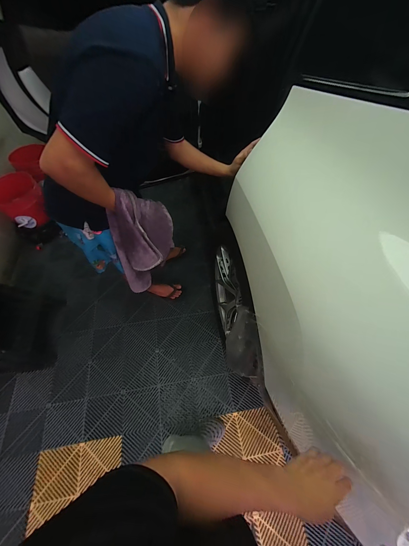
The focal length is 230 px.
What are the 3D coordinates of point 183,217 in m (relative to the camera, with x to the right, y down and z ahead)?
(-0.167, -0.434, 1.790)

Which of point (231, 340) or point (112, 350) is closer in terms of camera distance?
point (231, 340)

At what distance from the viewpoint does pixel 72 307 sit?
1477 millimetres

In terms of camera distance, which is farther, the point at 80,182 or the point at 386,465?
the point at 80,182

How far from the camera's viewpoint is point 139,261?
2.760 ft

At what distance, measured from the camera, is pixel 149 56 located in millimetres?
542

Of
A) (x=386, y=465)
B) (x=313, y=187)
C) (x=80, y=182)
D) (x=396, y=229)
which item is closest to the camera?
(x=386, y=465)

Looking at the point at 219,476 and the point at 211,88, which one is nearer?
the point at 219,476

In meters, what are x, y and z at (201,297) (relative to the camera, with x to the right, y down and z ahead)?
(-0.019, 0.164, 1.520)

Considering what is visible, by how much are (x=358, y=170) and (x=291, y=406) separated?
25.41 inches

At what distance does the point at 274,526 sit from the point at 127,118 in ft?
5.31

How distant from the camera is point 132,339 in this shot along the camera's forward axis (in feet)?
4.56

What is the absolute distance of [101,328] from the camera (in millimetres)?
1422

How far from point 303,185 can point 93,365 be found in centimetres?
137.4

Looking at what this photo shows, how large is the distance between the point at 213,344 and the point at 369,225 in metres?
1.04

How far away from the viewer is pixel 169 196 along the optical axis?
214.1cm

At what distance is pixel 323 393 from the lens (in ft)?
1.65

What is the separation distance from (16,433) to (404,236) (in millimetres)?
1795

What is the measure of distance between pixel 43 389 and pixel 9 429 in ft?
0.71

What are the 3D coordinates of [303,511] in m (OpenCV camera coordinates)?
(0.162, 0.389, 0.373)

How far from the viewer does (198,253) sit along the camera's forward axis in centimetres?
168.0

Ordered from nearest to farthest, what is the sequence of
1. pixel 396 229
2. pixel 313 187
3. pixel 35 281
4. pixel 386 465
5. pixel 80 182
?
pixel 386 465, pixel 396 229, pixel 80 182, pixel 313 187, pixel 35 281

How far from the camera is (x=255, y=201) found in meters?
0.71
